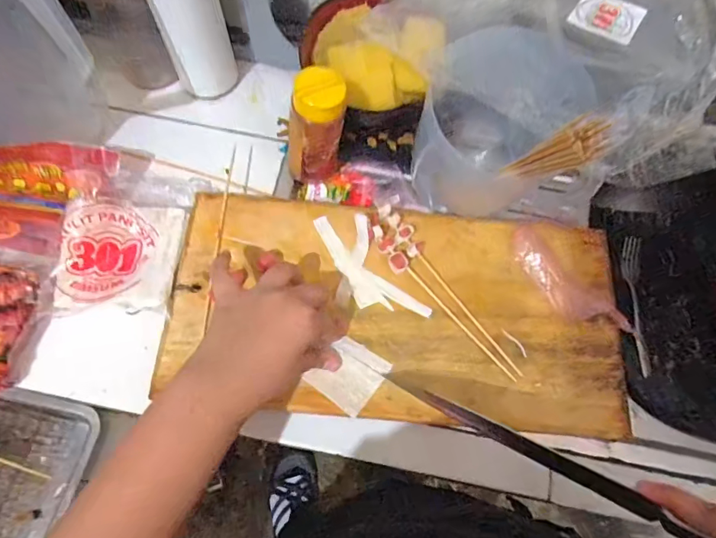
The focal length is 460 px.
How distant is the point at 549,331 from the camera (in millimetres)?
408

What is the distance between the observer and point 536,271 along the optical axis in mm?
421

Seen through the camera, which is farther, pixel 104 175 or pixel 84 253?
pixel 104 175

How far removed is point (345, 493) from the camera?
0.347 meters

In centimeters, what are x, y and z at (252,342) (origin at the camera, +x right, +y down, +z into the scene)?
(-7.2, 5.0, 31.6)

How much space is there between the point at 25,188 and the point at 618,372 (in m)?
0.581

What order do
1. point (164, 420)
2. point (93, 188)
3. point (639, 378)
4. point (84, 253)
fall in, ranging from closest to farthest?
point (164, 420) → point (84, 253) → point (93, 188) → point (639, 378)

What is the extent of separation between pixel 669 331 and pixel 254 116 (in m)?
0.558

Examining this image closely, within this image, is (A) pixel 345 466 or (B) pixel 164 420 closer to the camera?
(B) pixel 164 420

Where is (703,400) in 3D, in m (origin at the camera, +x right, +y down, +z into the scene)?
(0.398, 0.152, 0.535)

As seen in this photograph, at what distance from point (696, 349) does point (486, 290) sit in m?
0.326

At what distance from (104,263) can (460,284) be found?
1.045 feet

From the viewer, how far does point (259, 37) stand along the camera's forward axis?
503 mm

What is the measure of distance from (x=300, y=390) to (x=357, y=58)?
31.2 centimetres

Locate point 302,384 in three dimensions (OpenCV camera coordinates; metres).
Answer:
(-0.045, 0.094, 0.381)

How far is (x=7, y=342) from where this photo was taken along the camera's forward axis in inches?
15.45

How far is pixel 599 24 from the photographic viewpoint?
0.354 metres

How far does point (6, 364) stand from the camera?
39.0 cm

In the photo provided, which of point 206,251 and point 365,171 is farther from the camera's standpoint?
point 365,171

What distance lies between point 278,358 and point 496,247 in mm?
229

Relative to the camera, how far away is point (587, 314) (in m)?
0.417

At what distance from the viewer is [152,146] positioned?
1.671 feet

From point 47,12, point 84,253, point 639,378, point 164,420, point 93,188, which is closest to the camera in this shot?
point 164,420
